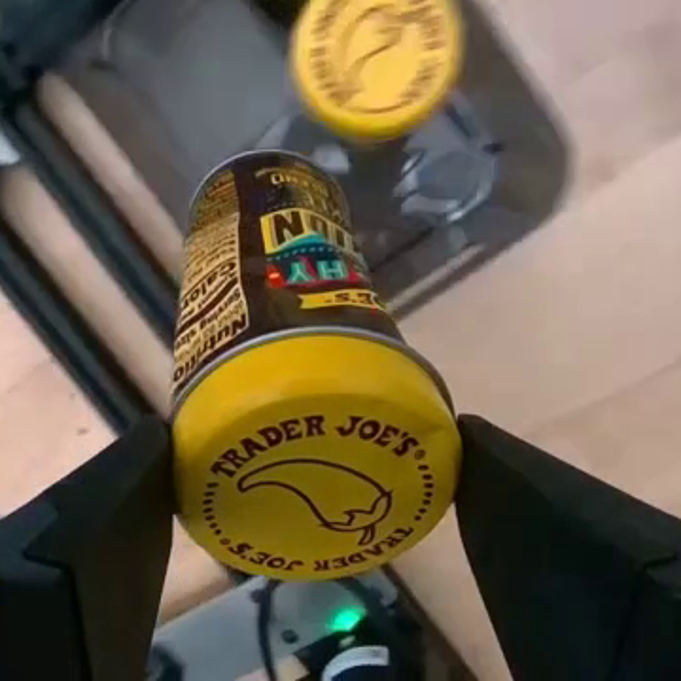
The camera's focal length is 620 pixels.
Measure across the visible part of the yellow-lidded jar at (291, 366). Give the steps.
True span ≈ 4.0 cm
Opposite edges: (174, 366), (430, 366)
Span in pixels = 430 − 174 = 256 px
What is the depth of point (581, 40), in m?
0.267
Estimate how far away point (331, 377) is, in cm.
8.2
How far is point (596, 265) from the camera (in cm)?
28.9
